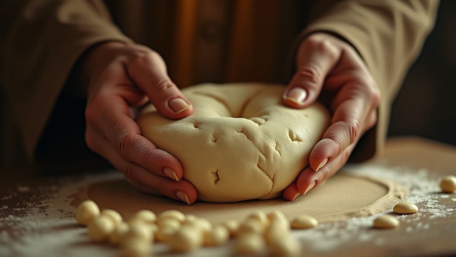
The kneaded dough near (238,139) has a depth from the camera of 0.672 m.
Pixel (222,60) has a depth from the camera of 0.988 m.
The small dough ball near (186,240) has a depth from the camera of 0.566 m.
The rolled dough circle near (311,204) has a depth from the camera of 0.688 m.
